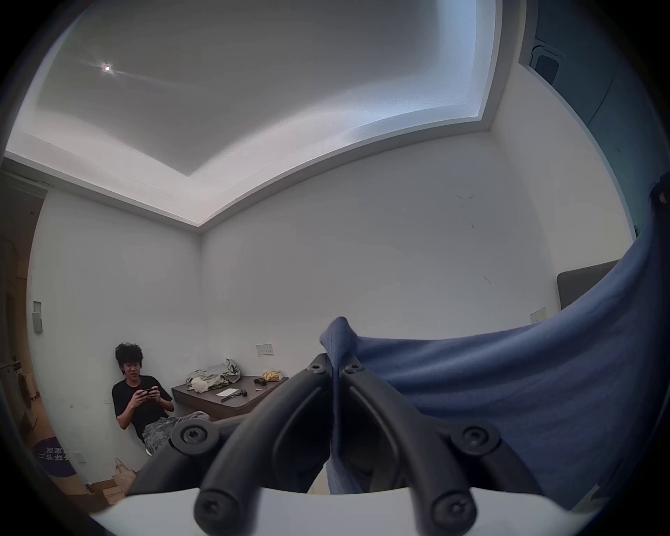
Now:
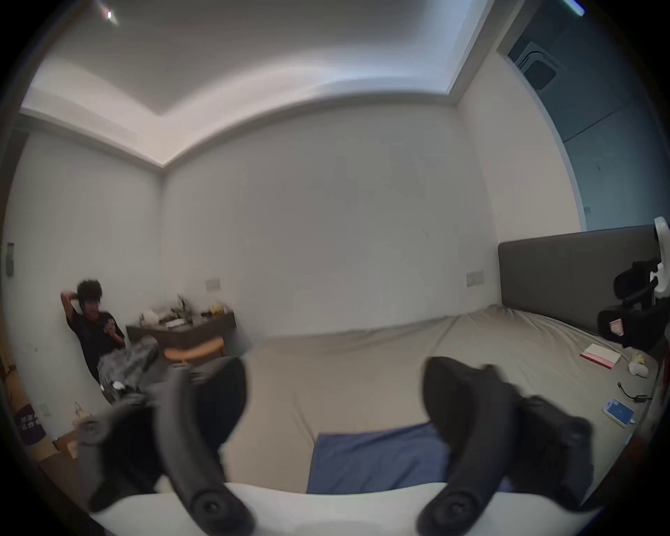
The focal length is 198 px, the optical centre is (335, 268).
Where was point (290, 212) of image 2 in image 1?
[344, 274]
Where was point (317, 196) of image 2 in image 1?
[371, 255]
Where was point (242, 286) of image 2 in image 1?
[297, 354]
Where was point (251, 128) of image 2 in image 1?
[287, 183]
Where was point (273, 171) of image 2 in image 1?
[319, 230]
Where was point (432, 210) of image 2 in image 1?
[492, 254]
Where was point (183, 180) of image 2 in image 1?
[221, 241]
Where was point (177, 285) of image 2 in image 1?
[225, 350]
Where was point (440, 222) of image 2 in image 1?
[500, 266]
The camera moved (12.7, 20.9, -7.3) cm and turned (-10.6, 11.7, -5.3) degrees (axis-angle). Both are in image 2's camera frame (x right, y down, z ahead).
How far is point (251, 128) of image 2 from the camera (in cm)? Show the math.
In image 1: (287, 183)
Lens distortion: too large to triangulate
Estimated depth ≈ 141.3 cm
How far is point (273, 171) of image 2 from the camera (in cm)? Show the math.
In image 1: (319, 230)
Lens distortion: too large to triangulate
Estimated depth ≈ 145.9 cm
